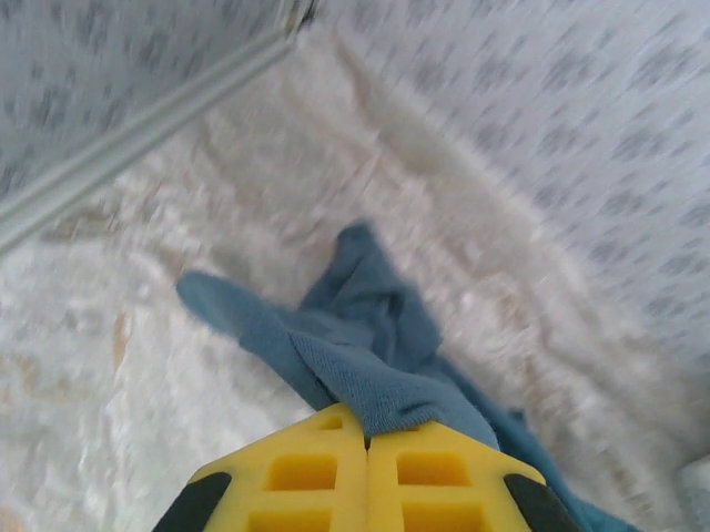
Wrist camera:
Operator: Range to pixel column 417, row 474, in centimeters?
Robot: Around 7.2 cm
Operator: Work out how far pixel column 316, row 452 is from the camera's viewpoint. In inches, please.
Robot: Around 2.8 in
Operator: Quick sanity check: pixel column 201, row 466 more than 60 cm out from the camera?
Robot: No
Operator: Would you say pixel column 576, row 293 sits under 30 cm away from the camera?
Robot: No
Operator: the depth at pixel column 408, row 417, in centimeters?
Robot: Around 7.8 cm
